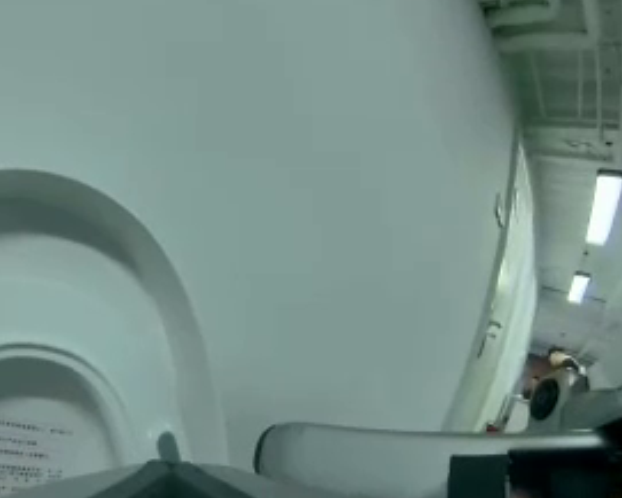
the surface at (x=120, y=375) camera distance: 10.0 inches
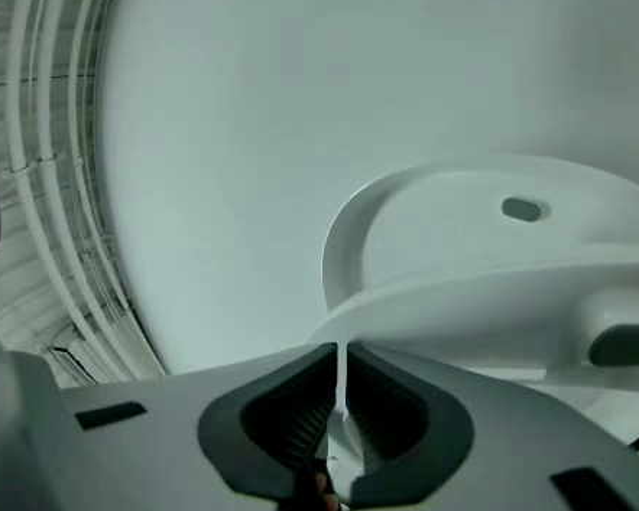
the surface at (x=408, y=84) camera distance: 7.8 inches
